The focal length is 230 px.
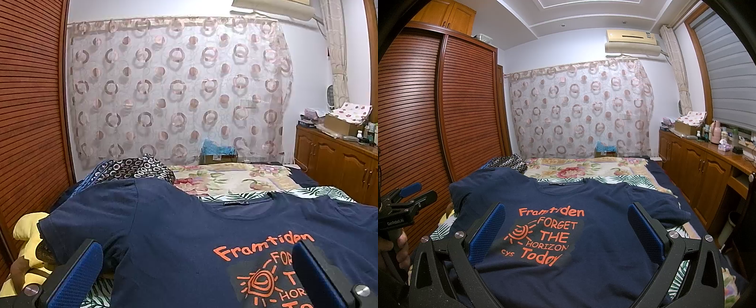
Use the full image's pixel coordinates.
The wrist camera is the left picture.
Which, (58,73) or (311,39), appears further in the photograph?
(311,39)

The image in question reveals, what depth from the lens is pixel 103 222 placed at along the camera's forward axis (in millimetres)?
292

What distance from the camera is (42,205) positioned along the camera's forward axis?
0.891 m

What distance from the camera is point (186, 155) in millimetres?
2228

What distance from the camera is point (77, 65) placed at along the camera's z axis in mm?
1926

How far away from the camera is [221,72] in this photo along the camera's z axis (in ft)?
6.764

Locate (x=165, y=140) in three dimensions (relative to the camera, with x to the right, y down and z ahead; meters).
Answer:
(-0.225, -0.131, 2.183)

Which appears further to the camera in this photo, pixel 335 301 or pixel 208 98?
pixel 208 98

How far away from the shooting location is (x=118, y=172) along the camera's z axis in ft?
1.504

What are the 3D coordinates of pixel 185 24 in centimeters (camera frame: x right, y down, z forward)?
(-4.0, -124.8, 192.3)

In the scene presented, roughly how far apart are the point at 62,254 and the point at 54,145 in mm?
994

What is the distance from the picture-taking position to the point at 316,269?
7.1 centimetres

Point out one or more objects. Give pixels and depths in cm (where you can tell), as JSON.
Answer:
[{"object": "yellow plush toy", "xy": [33, 227]}, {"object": "navy T-shirt", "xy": [173, 281], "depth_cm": 25.4}]

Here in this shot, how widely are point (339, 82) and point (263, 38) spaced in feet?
2.841

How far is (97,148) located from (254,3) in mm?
2115

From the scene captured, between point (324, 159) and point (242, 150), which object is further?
point (242, 150)

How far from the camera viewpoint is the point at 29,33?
72.1 centimetres

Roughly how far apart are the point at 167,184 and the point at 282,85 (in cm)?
207.4
